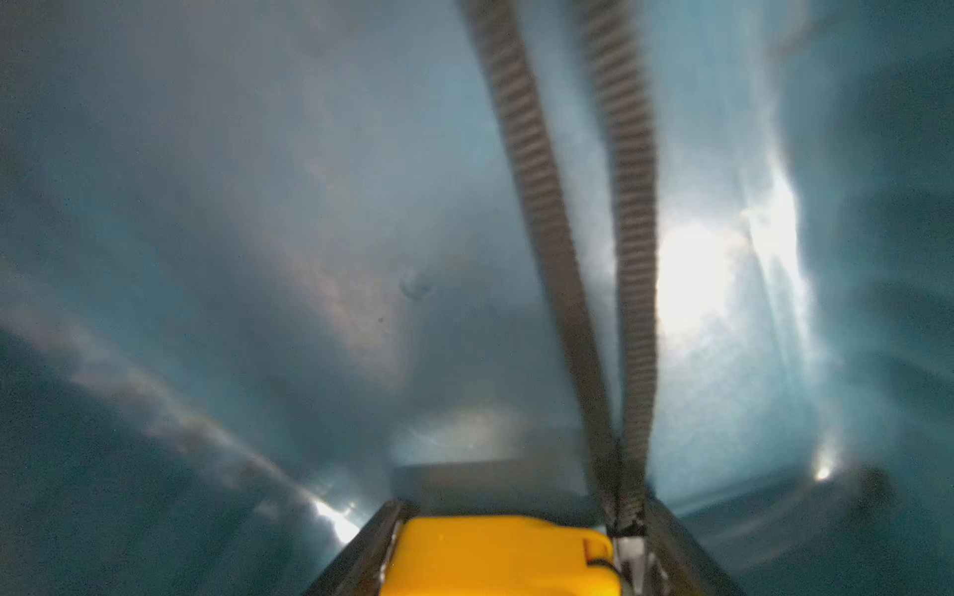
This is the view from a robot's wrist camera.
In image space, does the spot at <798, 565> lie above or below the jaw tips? Below
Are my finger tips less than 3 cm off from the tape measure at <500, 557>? Yes
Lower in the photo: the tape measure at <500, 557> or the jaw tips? The tape measure at <500, 557>
